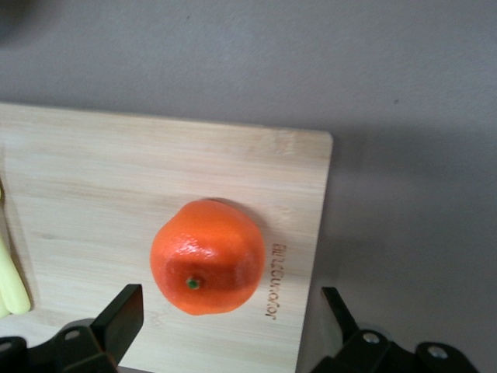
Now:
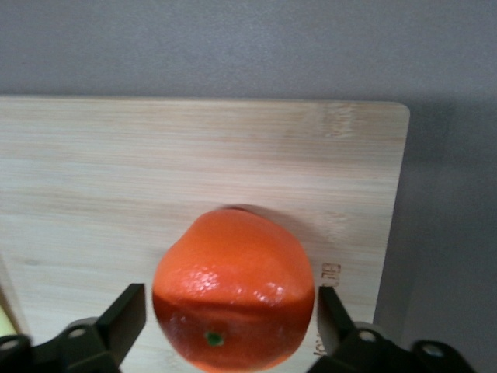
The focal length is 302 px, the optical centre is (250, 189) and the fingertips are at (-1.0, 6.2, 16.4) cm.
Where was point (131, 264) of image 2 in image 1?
[129, 240]
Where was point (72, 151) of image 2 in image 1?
[91, 152]
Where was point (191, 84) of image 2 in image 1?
[184, 108]
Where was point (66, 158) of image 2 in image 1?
[86, 156]
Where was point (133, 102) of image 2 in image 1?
[141, 118]
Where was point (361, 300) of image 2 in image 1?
[300, 272]
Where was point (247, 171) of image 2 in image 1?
[221, 173]
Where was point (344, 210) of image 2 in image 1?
[288, 205]
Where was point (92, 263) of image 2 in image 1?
[98, 239]
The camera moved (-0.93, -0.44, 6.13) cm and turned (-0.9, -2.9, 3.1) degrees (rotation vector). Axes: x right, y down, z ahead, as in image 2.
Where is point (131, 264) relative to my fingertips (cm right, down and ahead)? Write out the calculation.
In image 1: (129, 240)
Lens distortion: small
With the camera's turn undone = (129, 240) rotated by (0.9, 2.9, -3.1) degrees = (149, 240)
Shift in y = 240 - 264 = -24 px
Pixels from centre = 240 - 189 = 51 px
Depth = (focal length * move down - pixels from centre * move ahead) / shift = (302 * (-0.44) - 51 * 6.13) / (-24) = (-132.88 - 312.63) / (-24) = -445.51 / (-24) = 18.6 cm
Right of the camera = (x - centre x) * depth / focal length = (131 - 250) * 18.6 / 302 = -7.3 cm
Down from the camera = (y - centre y) * depth / focal length = (264 - 189) * 18.6 / 302 = 4.6 cm
From the fingertips = (right, down, depth) - fingertips = (-7.3, 4.6, 18.6) - (-1.0, 6.2, 16.4) = (-6.3, -1.6, 2.2) cm
Between the fingers? no
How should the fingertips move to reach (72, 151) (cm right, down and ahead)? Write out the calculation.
In image 1: (91, 152)
Lens distortion: small
With the camera's turn undone = (91, 152) rotated by (0.9, 2.9, -3.1) degrees = (108, 156)
Shift in x = 108 - 72 = 36 px
Pixels from centre = 108 - 250 = -142 px
Depth = (focal length * move right - pixels from centre * move ahead) / shift = (302 * (-0.93) - (-142) * 6.13) / 36 = (-280.86 - (-870.46)) / 36 = 589.6 / 36 = 16.4 cm
Right of the camera = (x - centre x) * depth / focal length = (72 - 250) * 16.4 / 302 = -9.7 cm
Down from the camera = (y - centre y) * depth / focal length = (151 - 189) * 16.4 / 302 = -2.1 cm
From the fingertips = (right, down, depth) - fingertips = (-9.7, -2.1, 16.4) - (-1.0, 6.2, 16.4) = (-8.7, -8.3, 0.0) cm
Between the fingers? no
